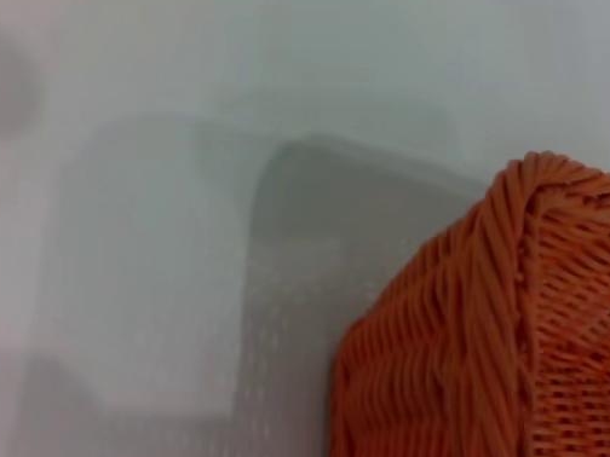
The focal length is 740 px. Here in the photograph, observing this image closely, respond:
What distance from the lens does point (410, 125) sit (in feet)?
0.989

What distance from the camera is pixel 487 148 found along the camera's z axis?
33.1 centimetres

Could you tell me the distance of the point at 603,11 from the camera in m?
0.431

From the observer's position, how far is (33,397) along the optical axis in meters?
0.185

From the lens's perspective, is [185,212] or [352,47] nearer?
[185,212]

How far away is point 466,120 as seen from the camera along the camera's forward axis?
32.6cm

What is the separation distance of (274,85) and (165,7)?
46mm

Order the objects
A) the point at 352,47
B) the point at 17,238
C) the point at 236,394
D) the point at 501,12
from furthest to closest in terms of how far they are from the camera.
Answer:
1. the point at 501,12
2. the point at 352,47
3. the point at 236,394
4. the point at 17,238

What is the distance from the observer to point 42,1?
20.9 centimetres

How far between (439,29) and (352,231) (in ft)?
0.379

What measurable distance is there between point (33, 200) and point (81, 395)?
53 millimetres

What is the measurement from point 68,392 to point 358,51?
17.1cm

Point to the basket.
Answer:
(487, 337)

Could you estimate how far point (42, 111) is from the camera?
0.663 feet

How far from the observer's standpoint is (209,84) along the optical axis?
0.241 metres

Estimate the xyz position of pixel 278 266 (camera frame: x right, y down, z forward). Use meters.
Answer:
(-0.009, 0.013, 0.243)

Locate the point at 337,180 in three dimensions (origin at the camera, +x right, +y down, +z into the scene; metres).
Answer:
(0.012, -0.017, 0.268)
